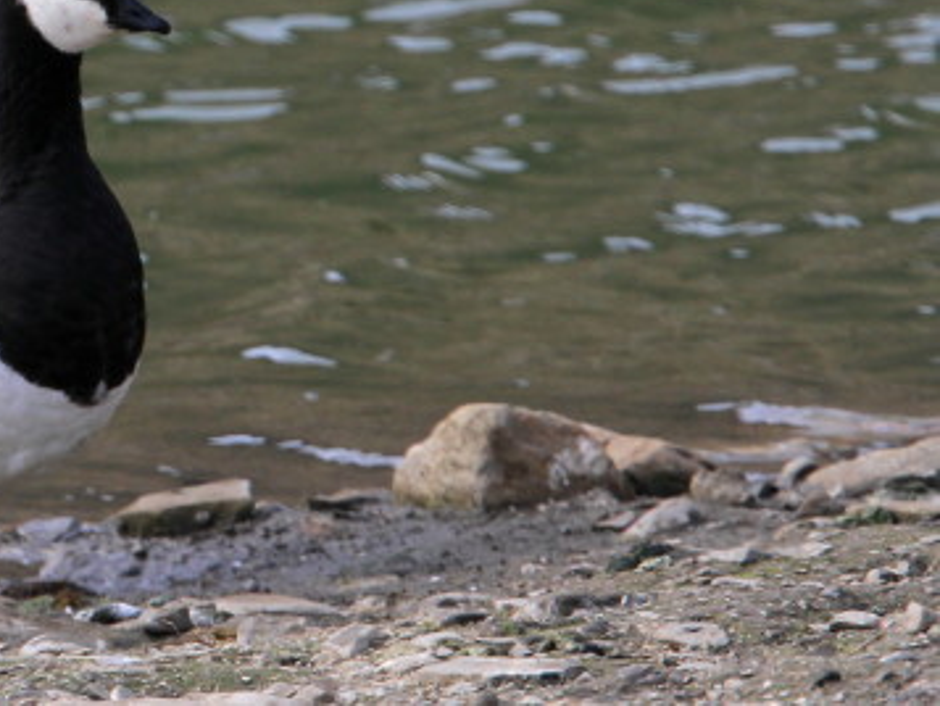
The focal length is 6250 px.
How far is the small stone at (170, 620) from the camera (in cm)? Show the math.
Edges: (140, 628), (192, 617)
True span: about 15.4 cm
Span in the image = sqrt((192 - 140)^2 + (628 - 617)^2) = 53 px
Distance from the camera = focal length * true span / span in the image = 6250 * 15.4 / 53 = 1816.0 cm
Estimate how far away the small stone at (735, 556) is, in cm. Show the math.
Edges: (702, 561), (763, 552)
True span: about 17.6 cm
Span in the image = sqrt((763 - 702)^2 + (561 - 552)^2) = 62 px
Distance from the camera = focal length * true span / span in the image = 6250 * 17.6 / 62 = 1774.2 cm
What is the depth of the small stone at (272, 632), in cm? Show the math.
Edges: (235, 631), (308, 631)
True span: about 20.9 cm
Span in the image = 308 - 235 = 73 px
Distance from the camera = focal length * true span / span in the image = 6250 * 20.9 / 73 = 1789.4 cm
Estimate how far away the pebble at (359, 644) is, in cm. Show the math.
Edges: (323, 651), (385, 631)
True span: about 17.1 cm
Span in the image = sqrt((385 - 323)^2 + (651 - 631)^2) = 65 px
Distance from the camera = focal length * true span / span in the image = 6250 * 17.1 / 65 = 1644.2 cm
